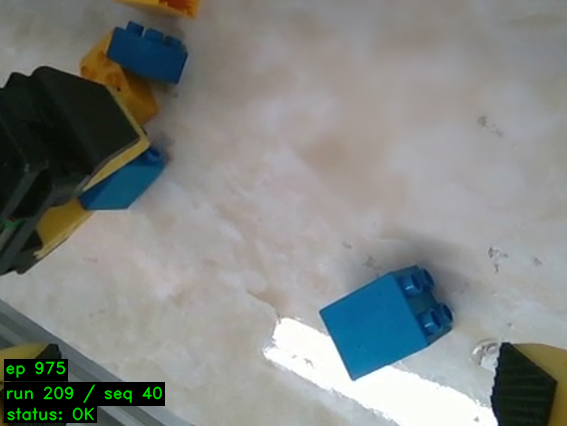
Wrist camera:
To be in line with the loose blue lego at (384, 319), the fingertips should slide 4.2 centimetres to the right.
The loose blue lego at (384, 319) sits 23.1 centimetres from the camera.
